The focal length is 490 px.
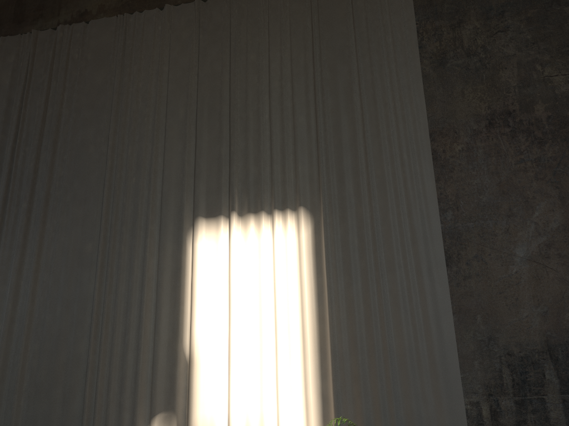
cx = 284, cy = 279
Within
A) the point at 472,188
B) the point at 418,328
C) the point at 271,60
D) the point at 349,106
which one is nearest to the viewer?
the point at 418,328

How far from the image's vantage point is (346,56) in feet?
25.5

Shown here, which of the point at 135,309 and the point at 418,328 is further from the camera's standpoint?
the point at 135,309

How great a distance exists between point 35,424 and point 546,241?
298 inches

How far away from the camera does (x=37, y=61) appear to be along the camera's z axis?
29.7 ft

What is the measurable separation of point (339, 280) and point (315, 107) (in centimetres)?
285

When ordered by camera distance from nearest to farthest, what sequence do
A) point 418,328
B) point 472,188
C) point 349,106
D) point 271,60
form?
1. point 418,328
2. point 472,188
3. point 349,106
4. point 271,60

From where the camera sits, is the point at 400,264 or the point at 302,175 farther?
the point at 302,175

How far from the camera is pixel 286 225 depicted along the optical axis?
7145 mm

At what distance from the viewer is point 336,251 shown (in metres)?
6.90

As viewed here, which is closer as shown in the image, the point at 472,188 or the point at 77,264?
the point at 472,188

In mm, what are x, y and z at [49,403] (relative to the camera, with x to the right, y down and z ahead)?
(-3401, 1808, 7074)

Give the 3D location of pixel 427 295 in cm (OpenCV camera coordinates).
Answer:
(189, 23, 645)

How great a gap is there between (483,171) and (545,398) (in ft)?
10.5

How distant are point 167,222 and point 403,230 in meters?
3.54

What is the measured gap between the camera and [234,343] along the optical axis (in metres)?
6.74

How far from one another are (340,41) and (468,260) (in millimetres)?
4104

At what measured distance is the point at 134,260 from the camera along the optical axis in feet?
24.4

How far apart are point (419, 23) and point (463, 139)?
7.33ft

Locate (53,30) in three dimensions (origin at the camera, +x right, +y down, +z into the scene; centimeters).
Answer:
(-437, -470, 923)

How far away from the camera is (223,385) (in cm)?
670

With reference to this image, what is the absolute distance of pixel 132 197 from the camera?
7831mm

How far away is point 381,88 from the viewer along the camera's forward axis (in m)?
7.48
